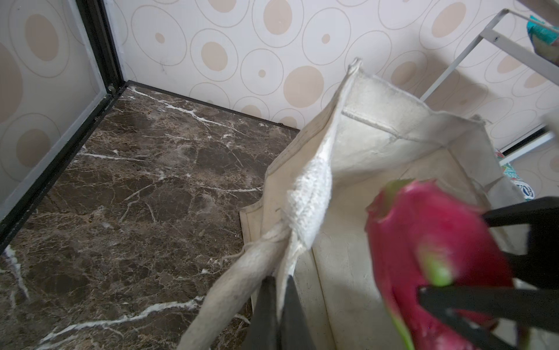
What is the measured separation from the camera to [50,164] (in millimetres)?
335

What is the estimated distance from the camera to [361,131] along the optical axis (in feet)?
0.513

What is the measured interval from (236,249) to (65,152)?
1.172ft

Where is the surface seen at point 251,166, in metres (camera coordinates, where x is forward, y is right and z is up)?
(0.428, -0.056, 0.018)

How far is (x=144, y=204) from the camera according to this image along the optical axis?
12.21 inches

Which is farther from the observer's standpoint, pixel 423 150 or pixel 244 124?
pixel 244 124

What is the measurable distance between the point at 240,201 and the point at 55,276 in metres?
0.248

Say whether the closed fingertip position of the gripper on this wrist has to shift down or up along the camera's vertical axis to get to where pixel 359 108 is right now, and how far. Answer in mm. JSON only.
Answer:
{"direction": "up", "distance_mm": 96}

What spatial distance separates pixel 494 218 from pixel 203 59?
1.739ft

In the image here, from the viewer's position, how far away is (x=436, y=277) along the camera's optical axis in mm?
124

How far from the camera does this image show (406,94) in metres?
0.131

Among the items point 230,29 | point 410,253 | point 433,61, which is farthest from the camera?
point 433,61

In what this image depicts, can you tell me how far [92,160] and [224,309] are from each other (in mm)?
379

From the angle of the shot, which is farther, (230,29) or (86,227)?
(230,29)

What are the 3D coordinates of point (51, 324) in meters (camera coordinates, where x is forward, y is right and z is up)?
(0.210, -0.243, -0.150)

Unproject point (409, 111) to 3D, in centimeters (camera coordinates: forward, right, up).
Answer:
(14.2, 9.7, 4.4)

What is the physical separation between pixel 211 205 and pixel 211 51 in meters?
0.322

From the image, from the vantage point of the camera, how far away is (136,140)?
368 mm

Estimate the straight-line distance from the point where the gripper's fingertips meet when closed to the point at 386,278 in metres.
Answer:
0.101

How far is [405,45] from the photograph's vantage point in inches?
17.37

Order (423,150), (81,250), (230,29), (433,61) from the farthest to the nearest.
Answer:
(433,61) → (230,29) → (81,250) → (423,150)

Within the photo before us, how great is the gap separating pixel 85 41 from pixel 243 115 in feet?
1.087

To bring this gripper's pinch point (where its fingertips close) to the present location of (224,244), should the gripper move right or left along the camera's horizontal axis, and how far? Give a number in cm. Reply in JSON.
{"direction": "left", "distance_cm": 8.4}

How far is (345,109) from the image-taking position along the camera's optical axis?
139mm

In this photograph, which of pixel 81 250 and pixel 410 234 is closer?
pixel 410 234

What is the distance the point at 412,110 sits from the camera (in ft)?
0.466

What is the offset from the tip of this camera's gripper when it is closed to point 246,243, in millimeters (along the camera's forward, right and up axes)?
(232, -50, -54)
